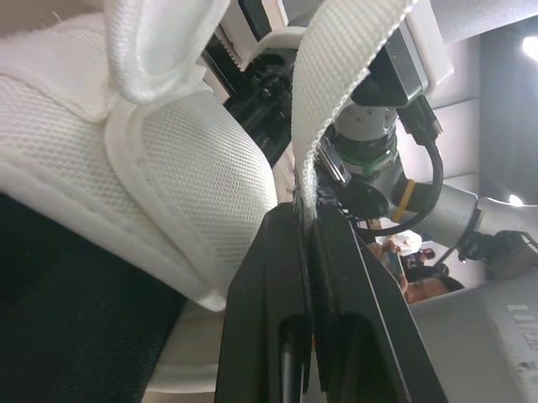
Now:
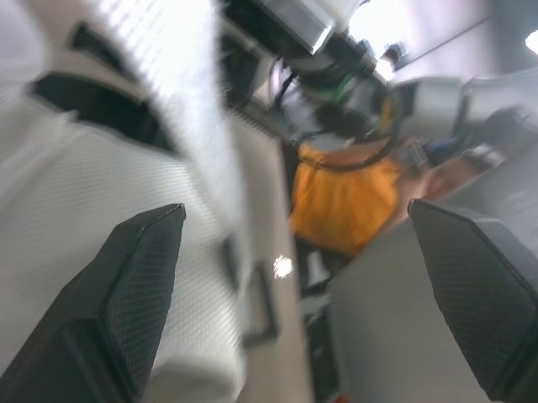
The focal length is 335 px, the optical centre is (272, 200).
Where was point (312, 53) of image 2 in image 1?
[405, 98]
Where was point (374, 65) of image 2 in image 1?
[436, 135]
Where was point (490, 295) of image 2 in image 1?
on the gripper
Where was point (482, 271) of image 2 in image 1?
on the gripper
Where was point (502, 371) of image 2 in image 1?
on the gripper
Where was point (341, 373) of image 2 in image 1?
out of view
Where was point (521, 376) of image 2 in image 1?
on the gripper
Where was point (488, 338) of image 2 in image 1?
on the gripper
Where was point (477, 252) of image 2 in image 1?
on the gripper
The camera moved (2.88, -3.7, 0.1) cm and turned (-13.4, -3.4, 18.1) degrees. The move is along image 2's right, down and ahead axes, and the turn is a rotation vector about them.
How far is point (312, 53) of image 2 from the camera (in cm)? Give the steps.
In image 1: (405, 98)
Lens distortion: small
With the camera's turn undone = (405, 98) rotated by (13.4, 3.4, -18.1) degrees = (389, -46)
Disparity in y = -46 - 53 = -99 px
Pixels from centre = -46 - 200 = -246 px
Depth = (focal length * move down - pixels from centre * move ahead) / disparity = (335 * (-3.7) - (-246) * 0.1) / (-99) = (-1239.5 - (-24.6)) / (-99) = -1214.9 / (-99) = 12.3 cm
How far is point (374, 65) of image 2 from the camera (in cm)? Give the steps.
In image 1: (436, 135)
Lens distortion: small
With the camera's turn undone = (436, 135) rotated by (13.4, 3.4, -18.1) degrees = (433, -14)
Disparity in y = -14 - 65 = -79 px
Pixels from centre = -14 - 200 = -214 px
Depth = (focal length * move down - pixels from centre * move ahead) / disparity = (335 * (-3.7) - (-214) * 0.1) / (-79) = (-1239.5 - (-21.4)) / (-79) = -1218.1 / (-79) = 15.4 cm
